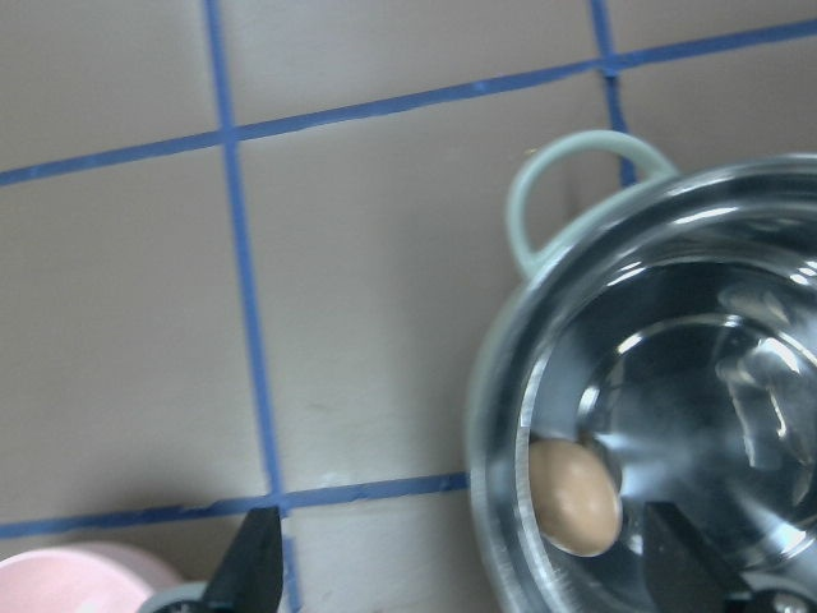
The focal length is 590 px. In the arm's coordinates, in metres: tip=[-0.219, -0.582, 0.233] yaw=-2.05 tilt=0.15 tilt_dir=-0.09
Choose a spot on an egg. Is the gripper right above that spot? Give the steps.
Egg: pixel (575, 494)
Going straight down, the gripper lands at: (451, 405)
Gap right in the picture ≈ 0.061 m
Gap up in the picture ≈ -0.033 m
Picture right, in the arm's axes = (cos(yaw), sin(yaw)) = (cos(-2.05), sin(-2.05)) = (-0.461, -0.887)
Picture up, in the arm's axes = (-sin(yaw), cos(yaw)) = (0.887, -0.461)
Move = gap right × picture right + gap up × picture up = 0.061 × (-0.461, -0.887) + (-0.033) × (0.887, -0.461) = (-0.057, -0.039) m
Target = tip + move = (-0.219, -0.582) + (-0.057, -0.039) = (-0.276, -0.621) m
Distance to move = √((-0.057)² + (-0.039)²) = 0.069 m
Lined up (within 0.02 m)? 0.069 ≥ 0.02, so no
